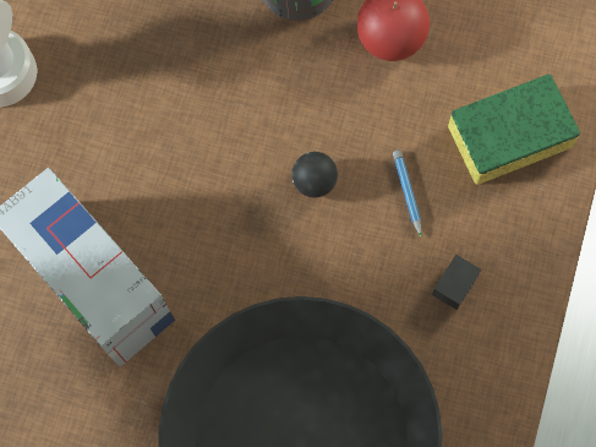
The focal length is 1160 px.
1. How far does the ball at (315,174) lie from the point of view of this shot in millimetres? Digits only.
1054
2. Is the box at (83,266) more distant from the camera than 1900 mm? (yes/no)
No.
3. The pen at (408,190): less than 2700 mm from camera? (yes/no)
Yes.
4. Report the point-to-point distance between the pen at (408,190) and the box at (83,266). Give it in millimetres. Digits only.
308
